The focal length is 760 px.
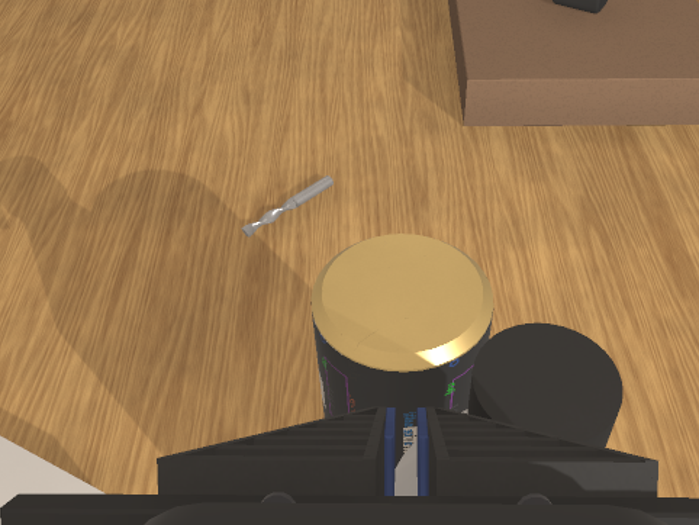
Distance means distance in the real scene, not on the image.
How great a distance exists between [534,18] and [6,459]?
18.28 inches

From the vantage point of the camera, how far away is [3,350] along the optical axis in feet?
1.376

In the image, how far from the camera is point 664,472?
13.73 inches

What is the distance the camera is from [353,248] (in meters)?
0.288

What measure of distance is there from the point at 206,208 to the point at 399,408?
0.266 metres

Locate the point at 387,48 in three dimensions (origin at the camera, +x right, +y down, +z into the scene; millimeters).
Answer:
(32, -175, 627)

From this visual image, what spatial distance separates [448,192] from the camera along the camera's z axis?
497 mm

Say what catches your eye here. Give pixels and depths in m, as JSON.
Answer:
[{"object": "can", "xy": [399, 328], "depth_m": 0.260}, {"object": "box", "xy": [582, 51], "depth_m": 0.540}]

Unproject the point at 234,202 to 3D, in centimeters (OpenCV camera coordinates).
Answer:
(-7.4, -3.9, 49.8)

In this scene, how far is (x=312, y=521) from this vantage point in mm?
90

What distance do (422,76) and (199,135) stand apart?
0.587 feet

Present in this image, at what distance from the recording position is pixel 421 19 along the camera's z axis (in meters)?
0.659

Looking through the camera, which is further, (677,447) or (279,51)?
(279,51)

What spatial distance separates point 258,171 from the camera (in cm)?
51.9

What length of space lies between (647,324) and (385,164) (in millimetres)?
203

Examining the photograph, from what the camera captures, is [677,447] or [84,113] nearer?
[677,447]

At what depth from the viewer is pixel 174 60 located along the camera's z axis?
0.624m

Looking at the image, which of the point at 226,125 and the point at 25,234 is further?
the point at 226,125
